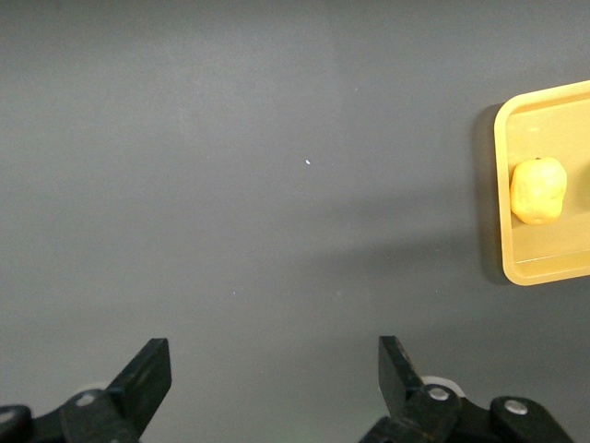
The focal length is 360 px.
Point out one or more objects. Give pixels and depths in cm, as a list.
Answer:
- tray (545,267): 51.4 cm
- potato (536,188): 45.2 cm

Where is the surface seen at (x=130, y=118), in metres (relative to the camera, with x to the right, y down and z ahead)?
(-0.228, -0.145, 0.483)

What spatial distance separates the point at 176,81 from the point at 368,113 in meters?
0.258

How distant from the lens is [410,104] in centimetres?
47.5

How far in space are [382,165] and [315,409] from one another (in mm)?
410

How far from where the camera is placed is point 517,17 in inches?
17.64

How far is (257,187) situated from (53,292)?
0.358 meters

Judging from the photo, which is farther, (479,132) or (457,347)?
(457,347)

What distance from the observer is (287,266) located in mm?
532

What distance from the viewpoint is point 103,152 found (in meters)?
0.494

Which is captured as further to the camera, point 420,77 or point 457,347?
point 457,347

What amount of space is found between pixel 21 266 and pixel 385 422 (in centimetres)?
62.9

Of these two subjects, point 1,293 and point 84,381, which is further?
point 84,381

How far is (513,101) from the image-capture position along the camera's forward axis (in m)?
0.448

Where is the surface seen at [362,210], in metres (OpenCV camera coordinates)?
(0.093, -0.021, 0.511)

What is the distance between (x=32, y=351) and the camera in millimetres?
572

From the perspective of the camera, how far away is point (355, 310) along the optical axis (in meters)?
0.548

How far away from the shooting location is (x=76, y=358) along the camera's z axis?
22.61 inches
